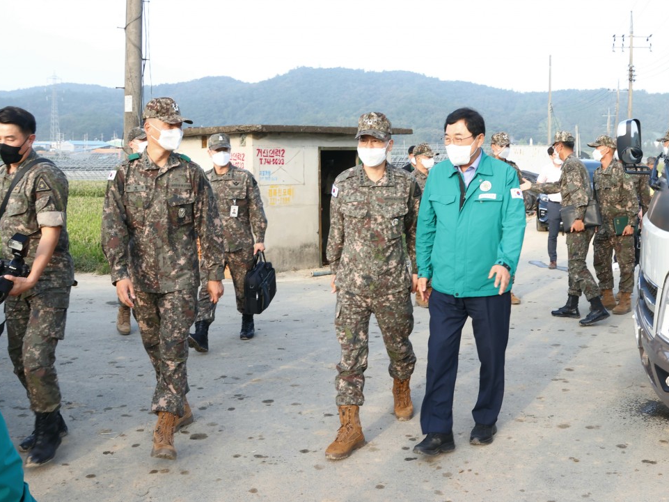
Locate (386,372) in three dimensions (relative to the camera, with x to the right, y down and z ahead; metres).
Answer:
(0.42, 0.97, 6.19)

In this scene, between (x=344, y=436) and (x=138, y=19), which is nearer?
(x=344, y=436)

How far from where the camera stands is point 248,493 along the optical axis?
13.1 ft

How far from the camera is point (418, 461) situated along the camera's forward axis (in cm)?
439

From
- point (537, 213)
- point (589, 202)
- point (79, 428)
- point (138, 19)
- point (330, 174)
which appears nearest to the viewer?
point (79, 428)

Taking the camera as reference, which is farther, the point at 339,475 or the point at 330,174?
the point at 330,174

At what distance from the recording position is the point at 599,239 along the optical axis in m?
8.35

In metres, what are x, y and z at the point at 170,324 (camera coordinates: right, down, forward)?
(-0.96, 0.43, 4.55)

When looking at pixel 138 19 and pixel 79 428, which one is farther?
pixel 138 19

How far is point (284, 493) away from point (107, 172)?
5989 centimetres

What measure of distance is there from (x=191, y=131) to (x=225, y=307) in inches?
154

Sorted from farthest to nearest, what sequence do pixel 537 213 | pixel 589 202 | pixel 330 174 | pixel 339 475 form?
1. pixel 537 213
2. pixel 330 174
3. pixel 589 202
4. pixel 339 475

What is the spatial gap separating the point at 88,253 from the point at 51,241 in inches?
335

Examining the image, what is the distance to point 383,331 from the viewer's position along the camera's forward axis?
4847 millimetres

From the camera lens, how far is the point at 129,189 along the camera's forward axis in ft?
14.9

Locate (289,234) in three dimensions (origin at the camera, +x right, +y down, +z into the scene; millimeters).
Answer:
(-700, -248, 11931)

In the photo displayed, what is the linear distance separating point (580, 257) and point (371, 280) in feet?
13.4

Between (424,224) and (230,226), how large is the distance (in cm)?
308

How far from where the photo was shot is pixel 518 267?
1230 centimetres

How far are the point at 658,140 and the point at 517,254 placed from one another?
527 centimetres

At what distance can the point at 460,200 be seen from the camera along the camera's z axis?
4.44m

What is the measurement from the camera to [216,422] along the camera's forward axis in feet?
16.7

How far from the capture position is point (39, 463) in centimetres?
432
